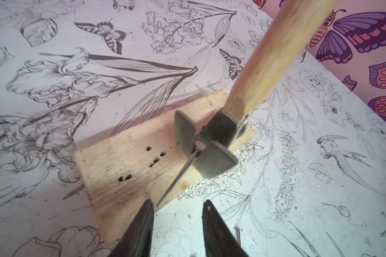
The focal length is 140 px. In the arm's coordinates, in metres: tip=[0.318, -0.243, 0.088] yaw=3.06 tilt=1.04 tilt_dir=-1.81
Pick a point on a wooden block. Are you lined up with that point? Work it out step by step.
Wooden block: pixel (123, 178)
Spot straight below the gripper: (160, 212)
Error right in the picture ≈ -0.042 m
Error up in the picture ≈ 0.024 m
Picture right, in the arm's axes = (cos(yaw), sin(yaw)) = (cos(3.06), sin(3.06)) = (-0.997, 0.082)
Picture up, in the arm's axes = (-sin(yaw), cos(yaw)) = (-0.082, -0.997)
Move = error right · picture right + error up · picture up = -0.042 · (-0.997, 0.082) + 0.024 · (-0.082, -0.997) = (0.040, -0.027) m
Target = tip + move = (0.318, -0.243) + (0.040, -0.027) = (0.358, -0.270) m
Length of the move = √(0.040² + (-0.027)²) = 0.048 m
Lined up (within 0.02 m)? 0.048 ≥ 0.02, so no
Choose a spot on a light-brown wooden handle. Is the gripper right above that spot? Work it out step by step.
Light-brown wooden handle: pixel (267, 62)
Spot straight below the gripper: (160, 212)
Error right in the picture ≈ 0.033 m
Error up in the picture ≈ 0.064 m
Picture right, in the arm's axes = (cos(yaw), sin(yaw)) = (cos(3.06), sin(3.06)) = (-0.997, 0.082)
Picture up, in the arm's axes = (-sin(yaw), cos(yaw)) = (-0.082, -0.997)
Move = error right · picture right + error up · picture up = 0.033 · (-0.997, 0.082) + 0.064 · (-0.082, -0.997) = (-0.038, -0.061) m
Target = tip + move = (0.318, -0.243) + (-0.038, -0.061) = (0.280, -0.304) m
Length of the move = √((-0.038)² + (-0.061)²) = 0.072 m
Lined up (within 0.02 m)? 0.072 ≥ 0.02, so no
